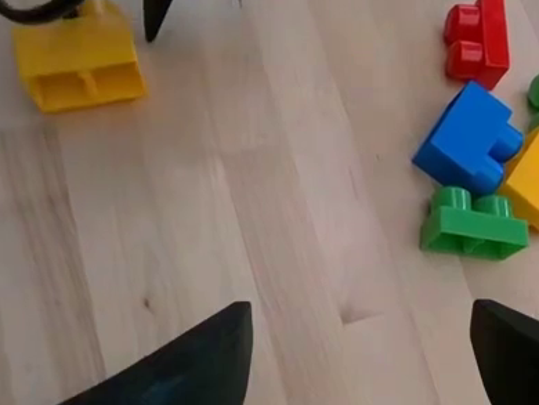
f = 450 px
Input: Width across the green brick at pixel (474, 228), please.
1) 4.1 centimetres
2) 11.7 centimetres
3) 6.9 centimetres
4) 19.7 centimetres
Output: 1
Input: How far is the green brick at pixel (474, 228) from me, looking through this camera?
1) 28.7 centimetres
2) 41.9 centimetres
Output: 1
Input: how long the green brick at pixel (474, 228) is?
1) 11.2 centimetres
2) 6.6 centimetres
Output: 2
